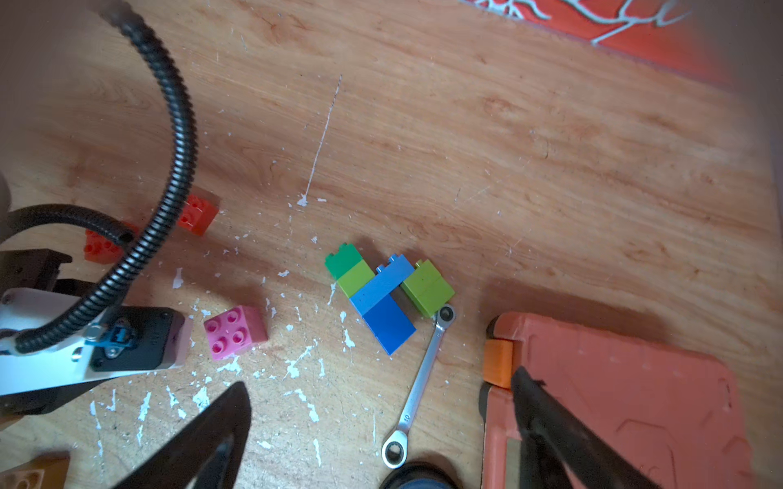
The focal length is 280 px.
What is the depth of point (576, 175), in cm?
33.4
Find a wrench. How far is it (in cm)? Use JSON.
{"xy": [395, 445], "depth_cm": 23.8}
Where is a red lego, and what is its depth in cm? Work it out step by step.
Position in the image: (199, 211)
Opposite edges: (190, 230), (205, 200)
Span in pixels = sqrt((205 - 190)^2 + (230 - 200)^2) = 34 px
Real span: about 3.1 cm
Distance from the camera = focal length * real span / span in pixels = 280 * 3.1 / 34 = 25.5 cm
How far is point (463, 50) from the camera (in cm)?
38.3
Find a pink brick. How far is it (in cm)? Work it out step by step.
Position in the image: (235, 328)
Opposite edges: (225, 312), (243, 351)
Span in pixels = sqrt((243 - 225)^2 + (351 - 312)^2) = 43 px
Real span: about 3.3 cm
Distance from the camera = focal length * real span / span in pixels = 280 * 3.3 / 43 = 21.5 cm
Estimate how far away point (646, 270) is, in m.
0.304
